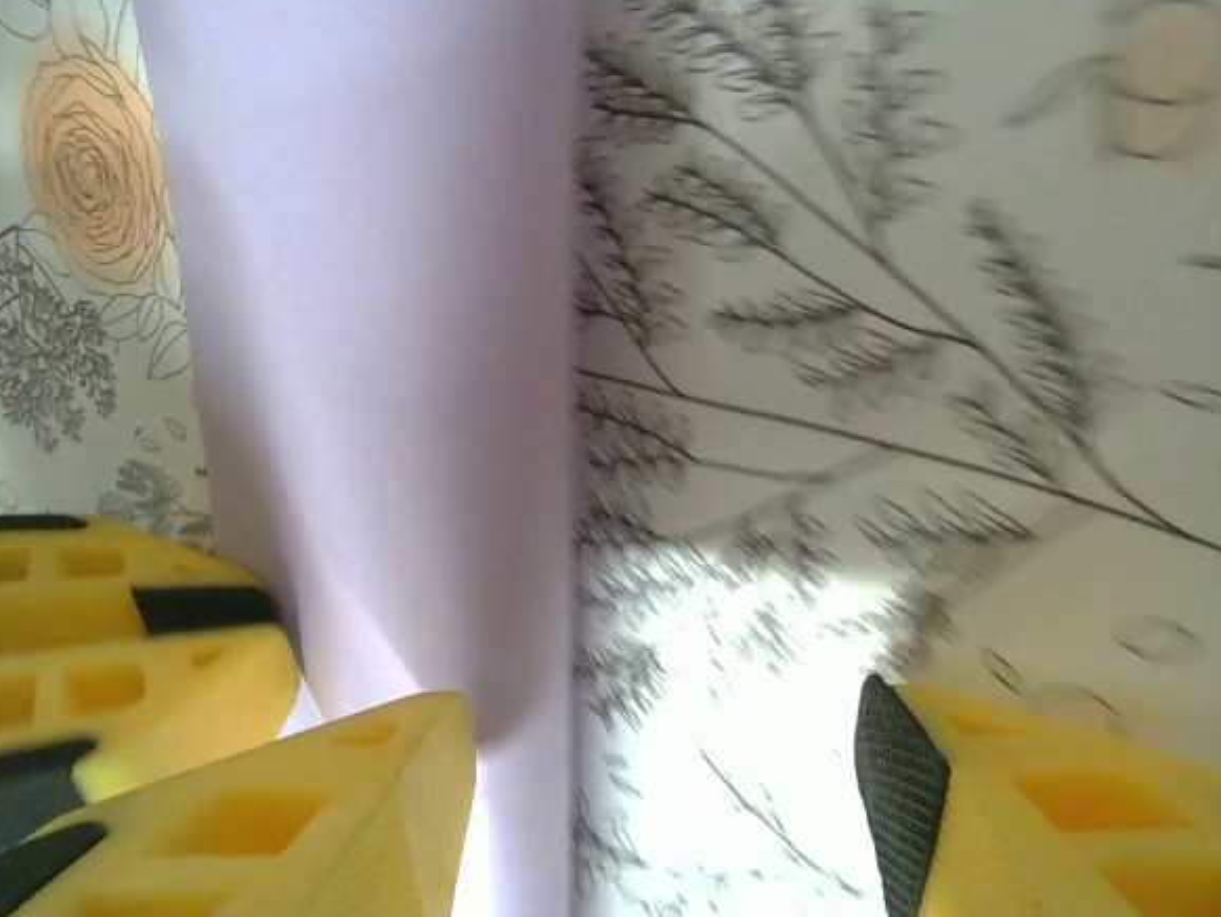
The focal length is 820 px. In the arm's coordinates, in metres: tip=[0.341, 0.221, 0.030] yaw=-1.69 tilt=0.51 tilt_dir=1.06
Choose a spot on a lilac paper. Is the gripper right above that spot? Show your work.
Lilac paper: pixel (366, 78)
Going straight down, the gripper lands at: (734, 649)
Offset right in the image ≈ -0.051 m
Offset up in the image ≈ 0.074 m
Image right, in the arm's axes = (cos(yaw), sin(yaw)) = (cos(-1.69), sin(-1.69)) = (-0.119, -0.993)
Image up, in the arm's axes = (-sin(yaw), cos(yaw)) = (0.993, -0.119)
Move = offset right * image right + offset up * image up = -0.051 * (-0.119, -0.993) + 0.074 * (0.993, -0.119) = (0.080, 0.042) m
New position = tip + move = (0.341, 0.221) + (0.080, 0.042) = (0.421, 0.263) m
Distance to move = sqrt(0.080^2 + 0.042^2) = 0.090 m
Lined up (within 0.02 m)? 0.090 >= 0.02, so no
